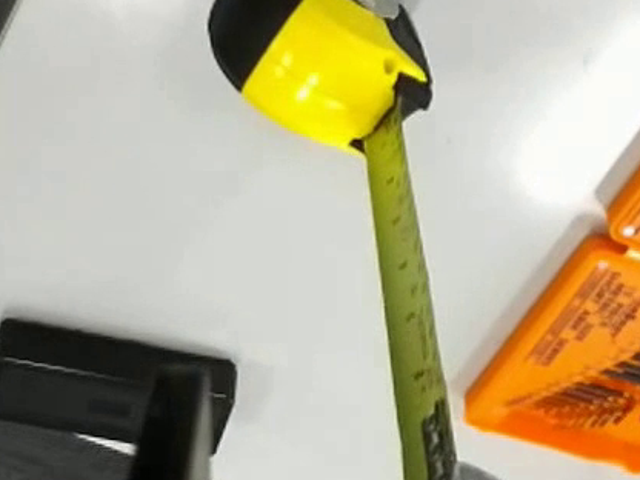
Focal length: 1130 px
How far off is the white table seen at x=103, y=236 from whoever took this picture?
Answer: 54.1 centimeters, roughly.
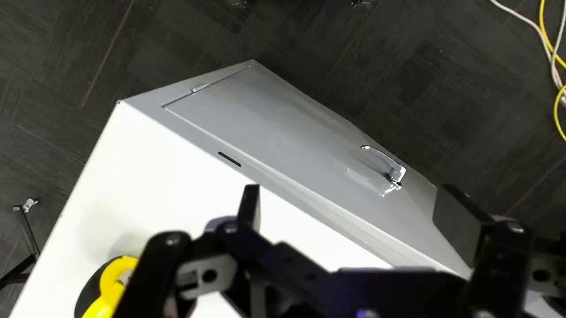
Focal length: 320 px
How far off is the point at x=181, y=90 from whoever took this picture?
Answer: 40.4 centimeters, roughly.
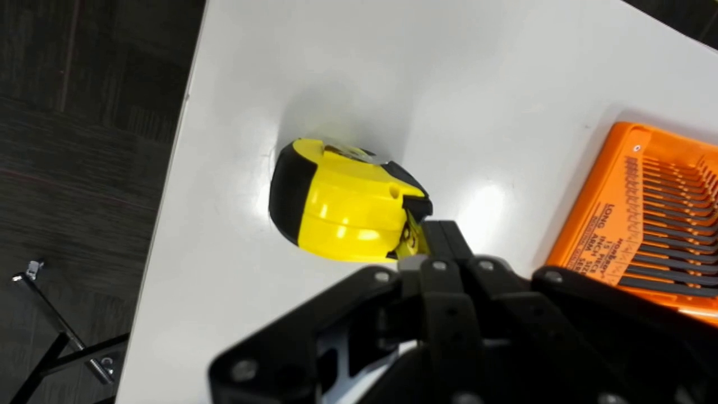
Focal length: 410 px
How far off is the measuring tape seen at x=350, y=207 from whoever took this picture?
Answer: 19.9 centimeters, roughly.
